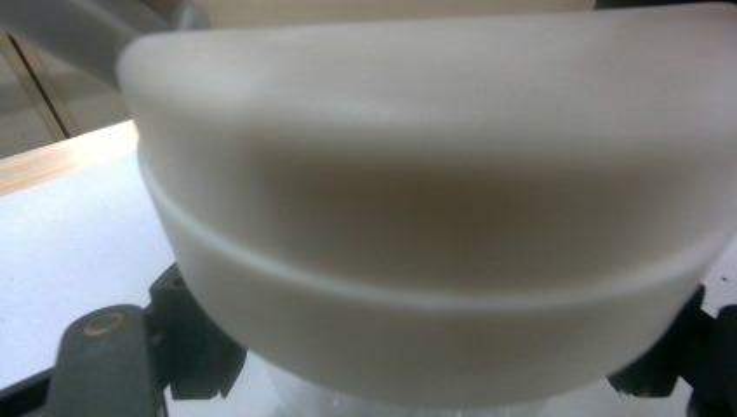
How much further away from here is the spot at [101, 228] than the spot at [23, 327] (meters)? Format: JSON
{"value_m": 0.045}
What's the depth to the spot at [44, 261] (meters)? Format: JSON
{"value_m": 0.168}
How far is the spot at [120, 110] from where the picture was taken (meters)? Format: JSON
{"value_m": 1.223}
